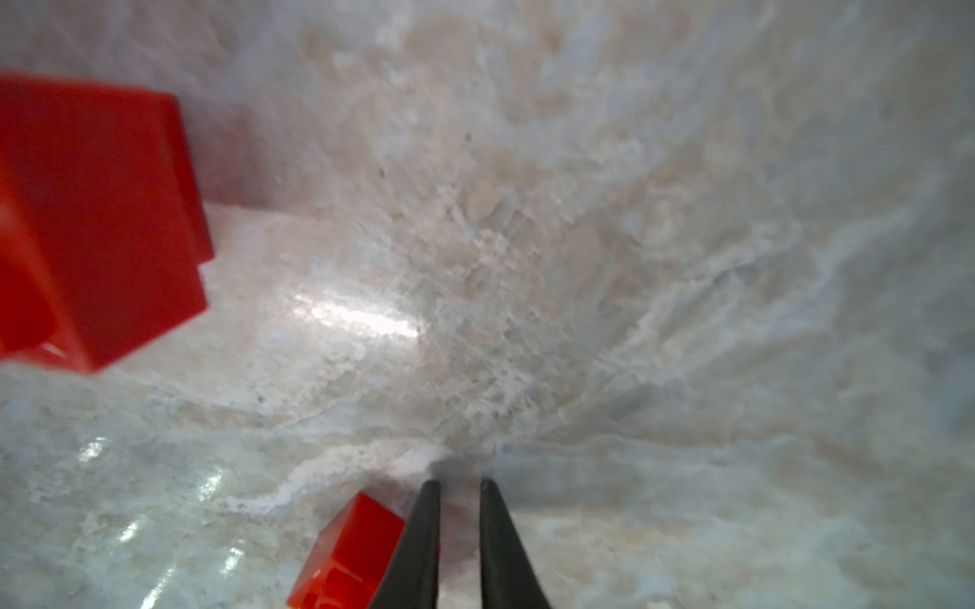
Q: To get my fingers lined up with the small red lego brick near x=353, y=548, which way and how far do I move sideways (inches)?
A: 1.2 in to the left
